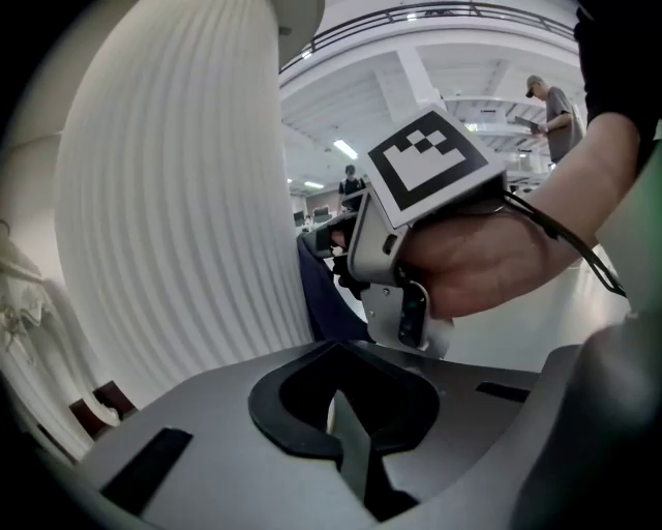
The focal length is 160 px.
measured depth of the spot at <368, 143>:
3.839 m
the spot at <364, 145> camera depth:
3.965 m
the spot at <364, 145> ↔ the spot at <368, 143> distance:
0.163 m
